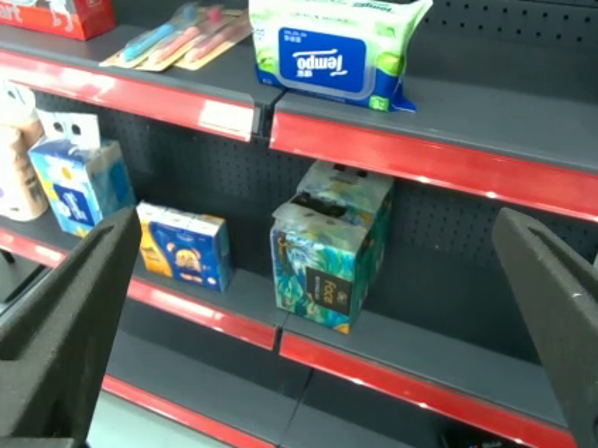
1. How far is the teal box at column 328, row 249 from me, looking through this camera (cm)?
The depth is 61.5 cm.
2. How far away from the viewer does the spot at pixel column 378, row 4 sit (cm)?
That's 43.5 cm.
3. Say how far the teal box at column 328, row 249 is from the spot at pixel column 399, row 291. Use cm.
That's roughly 22.7 cm.
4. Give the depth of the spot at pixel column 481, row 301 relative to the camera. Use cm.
Close to 77.5 cm.
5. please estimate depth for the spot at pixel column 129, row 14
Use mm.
670 mm from the camera.
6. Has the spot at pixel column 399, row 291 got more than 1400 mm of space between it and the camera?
No.
